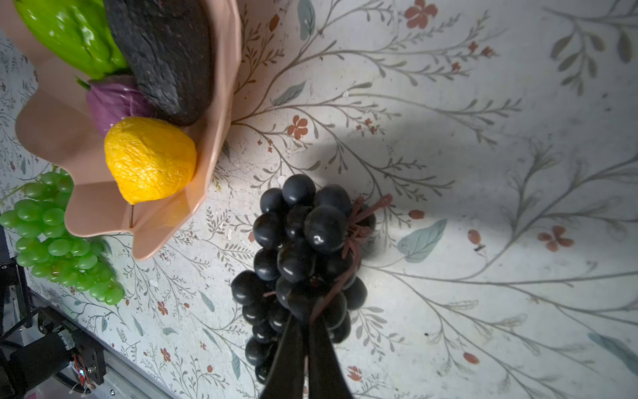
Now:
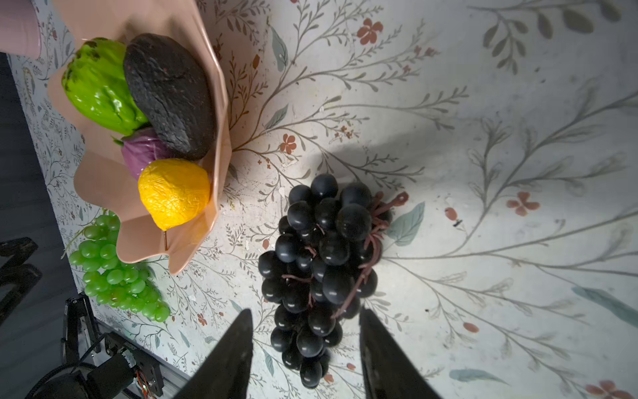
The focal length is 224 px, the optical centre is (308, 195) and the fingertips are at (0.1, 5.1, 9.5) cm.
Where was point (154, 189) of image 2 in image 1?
[126, 151]
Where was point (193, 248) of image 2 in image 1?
[169, 231]
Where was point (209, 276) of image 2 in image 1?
[178, 262]
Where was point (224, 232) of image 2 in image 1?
[203, 215]
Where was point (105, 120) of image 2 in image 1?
[68, 54]
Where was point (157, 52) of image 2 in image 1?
out of view
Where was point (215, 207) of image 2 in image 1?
[204, 187]
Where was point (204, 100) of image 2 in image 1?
[204, 54]
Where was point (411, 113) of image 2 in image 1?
[451, 118]
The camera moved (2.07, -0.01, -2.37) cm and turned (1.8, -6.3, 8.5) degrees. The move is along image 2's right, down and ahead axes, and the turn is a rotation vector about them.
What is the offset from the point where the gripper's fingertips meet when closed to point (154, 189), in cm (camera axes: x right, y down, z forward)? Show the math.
In image 1: (126, 151)
Lens distortion: small
Corrected for the turn = (126, 151) rotated by (-1.8, 6.3, -8.5) degrees = (161, 185)
Disparity in x = 161 − 154 = 7 px, too small to triangulate
Depth ≈ 16.9 cm
Right of the camera = (x − centre x) × depth / focal length = (154 − 308) × 16.9 / 224 = -11.6 cm
Down from the camera = (y − centre y) × depth / focal length = (189 − 195) × 16.9 / 224 = -0.5 cm
From the fingertips = (right, down, depth) − fingertips = (-11.6, -0.5, 16.9) − (0.1, 5.1, 9.5) = (-11.7, -5.6, 7.4) cm
Between the fingers? no
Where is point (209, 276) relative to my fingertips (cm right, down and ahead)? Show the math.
In image 1: (178, 262)
Lens distortion: small, but non-square pixels can throw off triangulation
Depth ≈ 27.6 cm
Right of the camera ≈ -12.2 cm
Down from the camera ≈ 9.3 cm
From the fingertips = (right, down, depth) − fingertips = (-12.2, 9.3, 27.6) − (0.1, 5.1, 9.5) = (-12.3, 4.2, 18.1) cm
Between the fingers? no
